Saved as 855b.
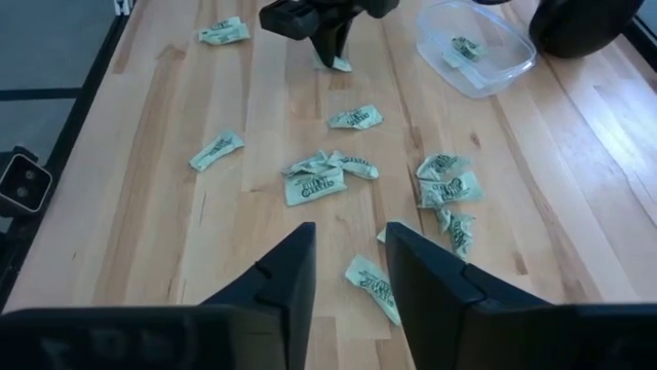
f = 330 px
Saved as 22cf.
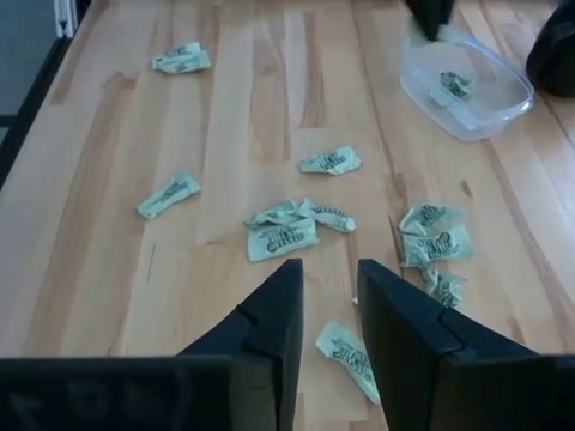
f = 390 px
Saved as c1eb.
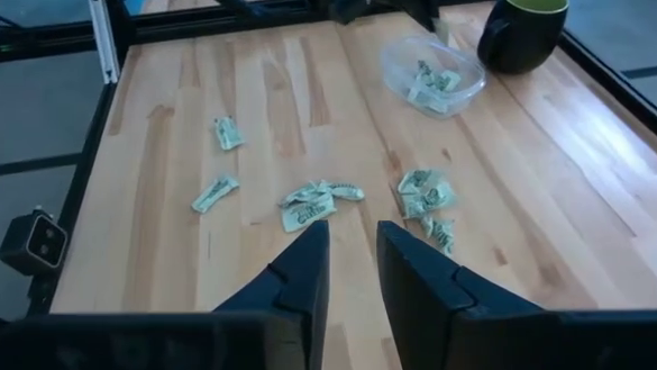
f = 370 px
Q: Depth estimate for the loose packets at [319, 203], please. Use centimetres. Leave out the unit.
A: 40.9
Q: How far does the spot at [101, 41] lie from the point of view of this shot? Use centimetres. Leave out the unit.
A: 56.6
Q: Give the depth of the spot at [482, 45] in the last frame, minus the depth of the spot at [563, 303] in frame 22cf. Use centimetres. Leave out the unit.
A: 20.2
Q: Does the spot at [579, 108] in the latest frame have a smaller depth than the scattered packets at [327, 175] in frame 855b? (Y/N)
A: N
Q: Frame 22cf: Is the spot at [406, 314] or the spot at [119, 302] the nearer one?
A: spot at [406, 314]
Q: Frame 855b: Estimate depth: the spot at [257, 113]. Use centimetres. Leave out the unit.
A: 39.2
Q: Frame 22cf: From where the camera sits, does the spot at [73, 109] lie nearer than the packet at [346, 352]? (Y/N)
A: N
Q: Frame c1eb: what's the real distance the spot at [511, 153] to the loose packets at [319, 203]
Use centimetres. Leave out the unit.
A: 25.2
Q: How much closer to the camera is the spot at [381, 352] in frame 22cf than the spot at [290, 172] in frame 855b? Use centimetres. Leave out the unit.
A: 25.3
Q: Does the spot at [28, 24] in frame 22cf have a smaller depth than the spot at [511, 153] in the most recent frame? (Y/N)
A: N
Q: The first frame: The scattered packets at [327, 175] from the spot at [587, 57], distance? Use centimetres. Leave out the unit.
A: 41.3
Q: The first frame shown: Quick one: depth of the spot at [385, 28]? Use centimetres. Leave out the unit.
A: 48.1
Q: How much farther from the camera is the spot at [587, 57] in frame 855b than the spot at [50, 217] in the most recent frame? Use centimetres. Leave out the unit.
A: 8.4
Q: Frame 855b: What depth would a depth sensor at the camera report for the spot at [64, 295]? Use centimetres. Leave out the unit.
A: 28.1
